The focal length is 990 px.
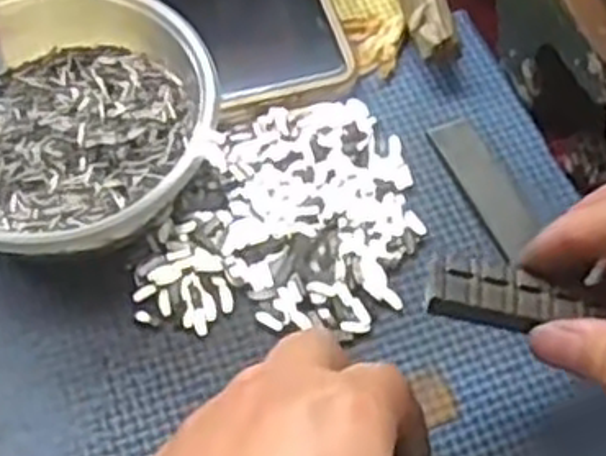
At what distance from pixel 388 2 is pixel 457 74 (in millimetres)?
48

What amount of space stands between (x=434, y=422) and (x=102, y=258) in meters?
0.13

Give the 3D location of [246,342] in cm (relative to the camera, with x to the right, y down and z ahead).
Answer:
(-2.0, 4.0, 35.0)

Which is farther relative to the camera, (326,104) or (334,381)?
(326,104)

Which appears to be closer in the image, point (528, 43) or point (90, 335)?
point (90, 335)

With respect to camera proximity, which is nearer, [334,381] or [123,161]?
[334,381]

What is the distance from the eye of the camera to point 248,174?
380mm

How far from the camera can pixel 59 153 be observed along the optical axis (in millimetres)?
363

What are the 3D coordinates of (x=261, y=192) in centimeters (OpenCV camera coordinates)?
(-1.6, -1.3, 37.6)

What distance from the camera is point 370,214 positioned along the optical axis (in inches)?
14.79

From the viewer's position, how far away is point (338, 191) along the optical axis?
37.8cm

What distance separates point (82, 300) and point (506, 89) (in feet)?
0.63

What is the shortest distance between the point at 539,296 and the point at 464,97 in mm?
123

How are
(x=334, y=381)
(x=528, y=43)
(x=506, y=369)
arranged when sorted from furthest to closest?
(x=528, y=43), (x=506, y=369), (x=334, y=381)

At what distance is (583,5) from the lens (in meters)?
0.35

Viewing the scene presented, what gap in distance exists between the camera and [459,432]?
1.103ft

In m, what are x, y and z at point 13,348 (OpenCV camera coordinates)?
(-0.101, 0.042, 0.348)

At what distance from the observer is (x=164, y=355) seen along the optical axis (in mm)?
348

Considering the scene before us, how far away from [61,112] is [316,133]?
0.10 m

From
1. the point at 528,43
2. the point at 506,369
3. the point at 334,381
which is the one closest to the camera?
the point at 334,381

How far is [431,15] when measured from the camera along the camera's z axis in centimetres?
40.1

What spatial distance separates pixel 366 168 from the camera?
1.263 ft

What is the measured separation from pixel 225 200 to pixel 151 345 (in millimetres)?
62
